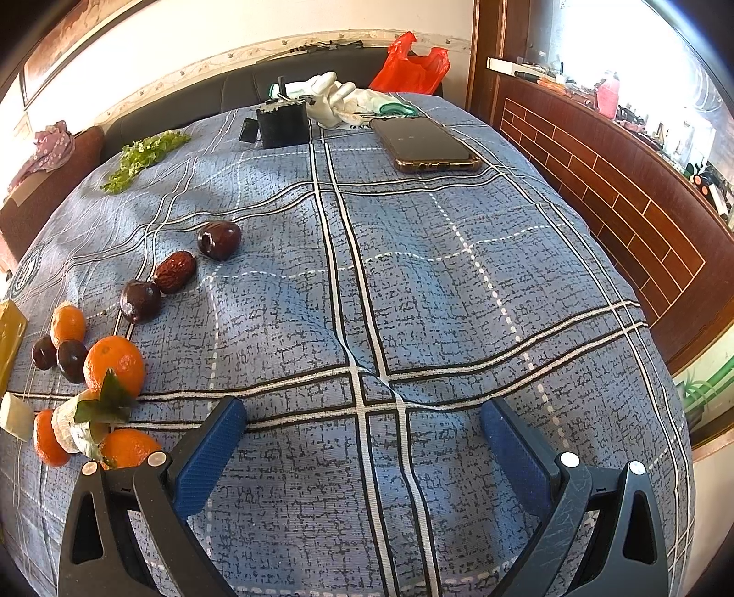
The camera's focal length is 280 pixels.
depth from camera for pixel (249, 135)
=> around 28.2 centimeters
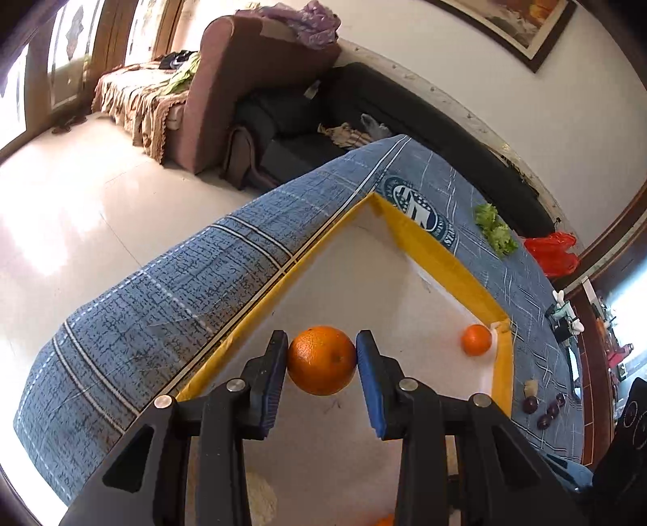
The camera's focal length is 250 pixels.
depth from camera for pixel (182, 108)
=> around 91.8 centimeters
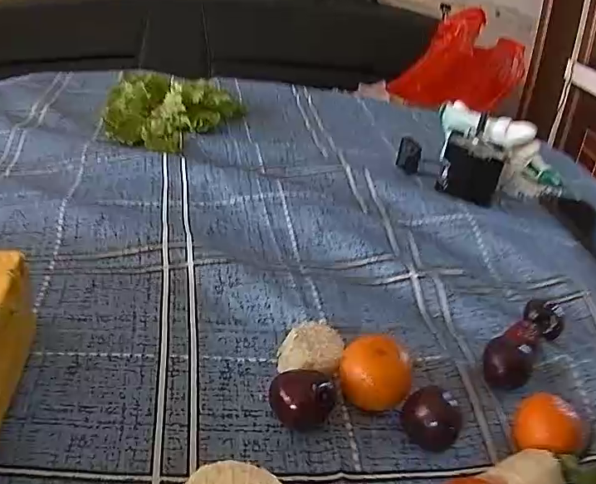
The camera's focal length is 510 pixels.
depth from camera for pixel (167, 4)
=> around 135.7 centimeters
